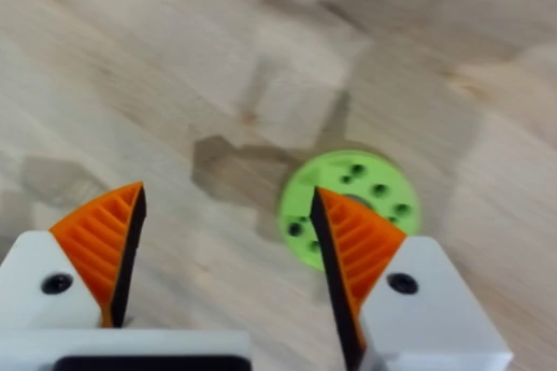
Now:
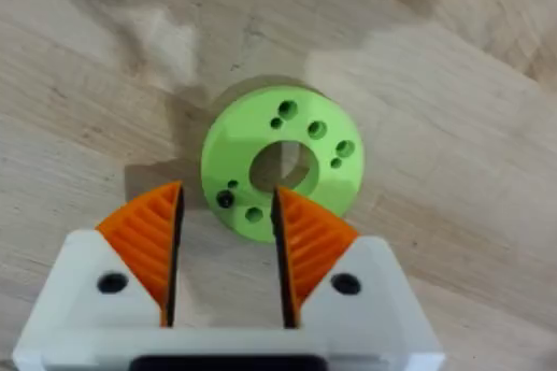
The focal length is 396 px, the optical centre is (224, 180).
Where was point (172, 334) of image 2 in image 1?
on the gripper
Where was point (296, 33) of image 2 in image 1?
[379, 111]
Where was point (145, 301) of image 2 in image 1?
on the gripper
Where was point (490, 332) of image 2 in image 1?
hidden
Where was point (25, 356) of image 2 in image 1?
on the gripper
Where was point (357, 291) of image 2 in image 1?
on the gripper
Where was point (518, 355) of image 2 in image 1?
out of view
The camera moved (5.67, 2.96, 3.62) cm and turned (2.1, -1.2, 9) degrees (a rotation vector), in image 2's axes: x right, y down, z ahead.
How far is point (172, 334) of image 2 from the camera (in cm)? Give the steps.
Match in image 1: it moves with the camera, so can't triangulate
Depth by eye ≈ 10.1 cm
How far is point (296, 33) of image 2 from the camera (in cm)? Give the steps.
Match in image 1: (379, 111)
Lens distortion: small
With the camera's turn undone = (379, 111) rotated by (-2.1, 1.2, -9) degrees = (376, 101)
Shift in x = 376 - 296 = 80 px
Pixels from centre = 376 - 224 = 152 px
Depth = (focal length · move right - pixels from centre · move ahead) / shift = (396 · 5.67 - 152 · 3.62) / 80 = (2245.32 - 550.24) / 80 = 1695.08 / 80 = 21.2 cm
